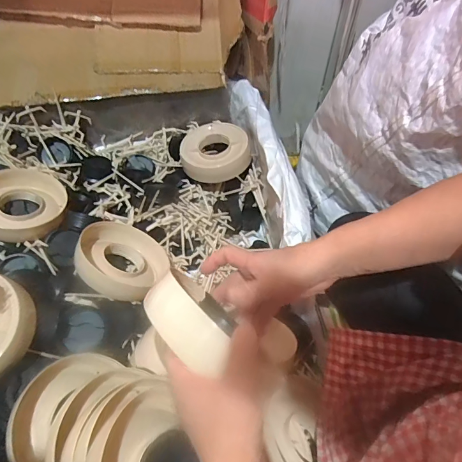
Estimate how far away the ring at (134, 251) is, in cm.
65.6
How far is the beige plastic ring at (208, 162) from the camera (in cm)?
83.4
